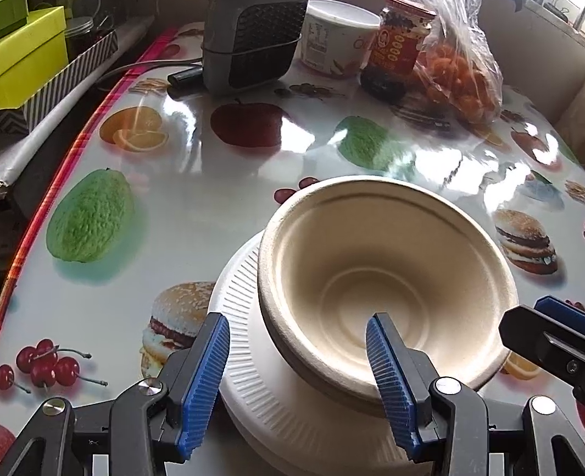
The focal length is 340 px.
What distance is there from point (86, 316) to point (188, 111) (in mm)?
227

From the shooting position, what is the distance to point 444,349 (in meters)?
0.160

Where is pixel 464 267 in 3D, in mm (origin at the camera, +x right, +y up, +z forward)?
(98, -17, 175)

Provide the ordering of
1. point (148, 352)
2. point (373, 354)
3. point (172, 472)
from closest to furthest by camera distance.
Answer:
point (373, 354), point (172, 472), point (148, 352)

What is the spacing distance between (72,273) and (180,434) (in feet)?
0.597

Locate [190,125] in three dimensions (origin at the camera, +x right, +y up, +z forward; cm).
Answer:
(-9.9, 10.9, 30.7)

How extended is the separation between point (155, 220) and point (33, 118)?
223 mm

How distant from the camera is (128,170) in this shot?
259mm

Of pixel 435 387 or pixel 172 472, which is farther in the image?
pixel 172 472

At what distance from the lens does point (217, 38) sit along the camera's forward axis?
27.6 centimetres

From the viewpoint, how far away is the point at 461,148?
0.371m

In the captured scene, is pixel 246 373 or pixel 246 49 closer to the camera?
pixel 246 373

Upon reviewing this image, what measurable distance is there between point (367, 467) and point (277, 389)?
0.061m

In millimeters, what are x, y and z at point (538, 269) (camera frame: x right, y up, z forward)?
(246, -32, 273)

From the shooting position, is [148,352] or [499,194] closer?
[148,352]

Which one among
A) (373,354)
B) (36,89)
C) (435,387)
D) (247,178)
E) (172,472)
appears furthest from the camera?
(36,89)

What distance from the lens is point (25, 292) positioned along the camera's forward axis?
181mm

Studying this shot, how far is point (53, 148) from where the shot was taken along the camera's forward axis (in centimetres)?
32.8

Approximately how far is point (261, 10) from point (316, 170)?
0.547ft

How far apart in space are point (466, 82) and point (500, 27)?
12.41 inches

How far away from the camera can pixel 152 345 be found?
0.603ft

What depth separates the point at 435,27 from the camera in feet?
1.236

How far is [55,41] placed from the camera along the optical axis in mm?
301
